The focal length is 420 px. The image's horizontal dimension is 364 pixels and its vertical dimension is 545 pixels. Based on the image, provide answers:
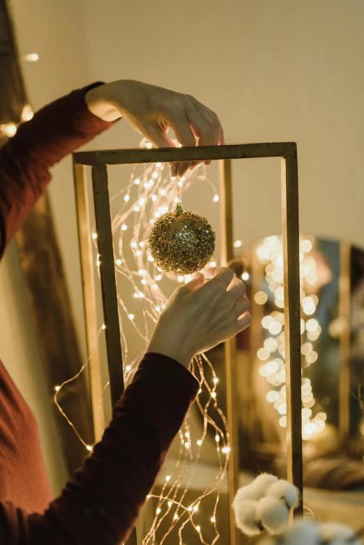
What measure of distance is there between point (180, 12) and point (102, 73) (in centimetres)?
27

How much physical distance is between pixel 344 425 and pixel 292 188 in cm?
94

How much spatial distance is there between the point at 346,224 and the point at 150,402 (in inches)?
36.8

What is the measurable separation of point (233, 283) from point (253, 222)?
68 cm

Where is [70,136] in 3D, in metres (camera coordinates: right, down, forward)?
(-0.22, -0.26, 0.81)

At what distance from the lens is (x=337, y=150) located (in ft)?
3.90

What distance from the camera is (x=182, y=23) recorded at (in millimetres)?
1144

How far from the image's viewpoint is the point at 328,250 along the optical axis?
1.24m

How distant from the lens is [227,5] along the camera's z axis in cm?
112

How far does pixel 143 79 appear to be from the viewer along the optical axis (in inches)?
47.3

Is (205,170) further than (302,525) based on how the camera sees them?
Yes

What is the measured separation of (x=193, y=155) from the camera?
1.87 ft

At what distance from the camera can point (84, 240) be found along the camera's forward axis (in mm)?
742

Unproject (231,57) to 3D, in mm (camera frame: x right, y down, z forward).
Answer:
(137, -589, 1152)

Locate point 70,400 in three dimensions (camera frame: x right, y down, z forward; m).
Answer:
(-0.33, 0.38, 1.27)

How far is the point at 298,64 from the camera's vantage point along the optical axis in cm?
113

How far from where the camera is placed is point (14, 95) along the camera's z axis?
105 centimetres

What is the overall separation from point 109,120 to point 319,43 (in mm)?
674

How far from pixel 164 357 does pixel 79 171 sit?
1.20 ft

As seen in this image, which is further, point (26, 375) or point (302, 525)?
point (26, 375)

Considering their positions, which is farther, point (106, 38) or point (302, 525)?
point (106, 38)
